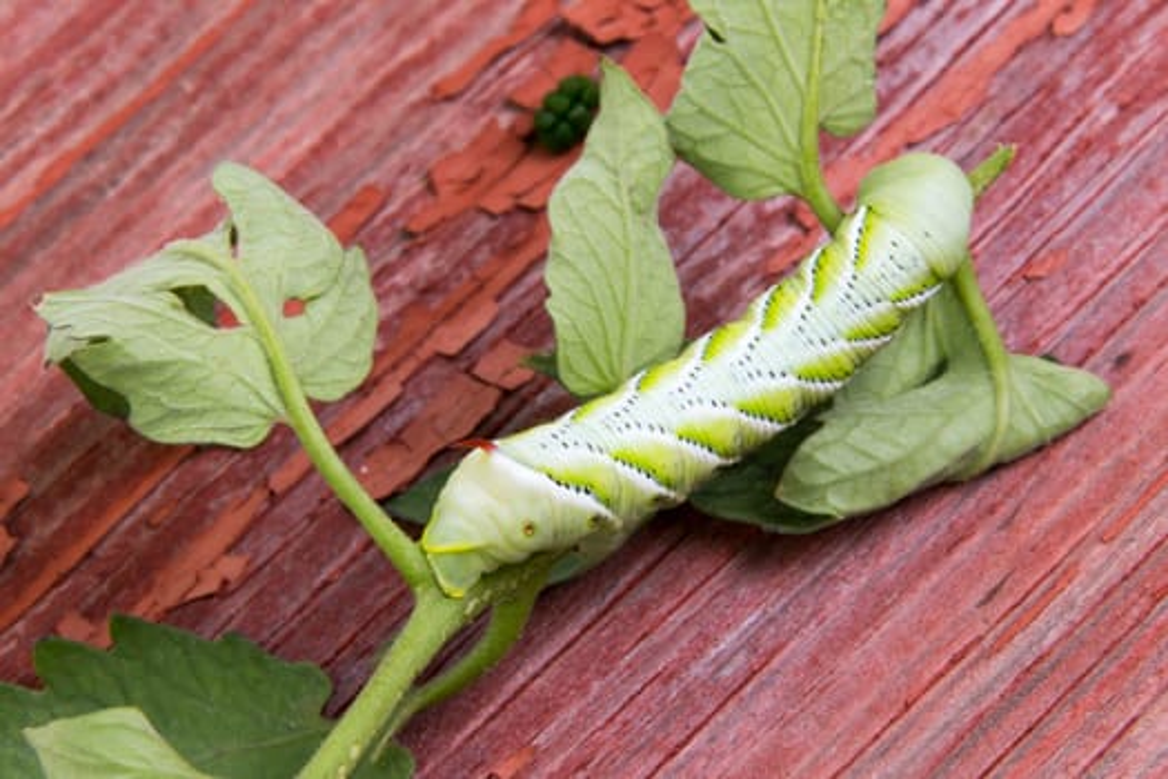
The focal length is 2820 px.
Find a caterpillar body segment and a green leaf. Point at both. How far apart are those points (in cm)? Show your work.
Caterpillar body segment: pixel (708, 390), depth: about 32.5 cm
Green leaf: pixel (185, 337), depth: about 32.1 cm
Difference in the image plane: about 6.0 cm
Depth difference = 32.5 - 32.1 = 0.4 cm
Distance = sqrt(difference in the image plane^2 + depth difference^2) = sqrt(6.0^2 + 0.4^2) = 6.0 cm
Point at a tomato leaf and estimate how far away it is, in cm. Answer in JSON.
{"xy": [615, 245], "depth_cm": 33.1}
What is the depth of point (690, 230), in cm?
37.0
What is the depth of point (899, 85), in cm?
37.7
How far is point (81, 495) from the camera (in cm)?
35.7
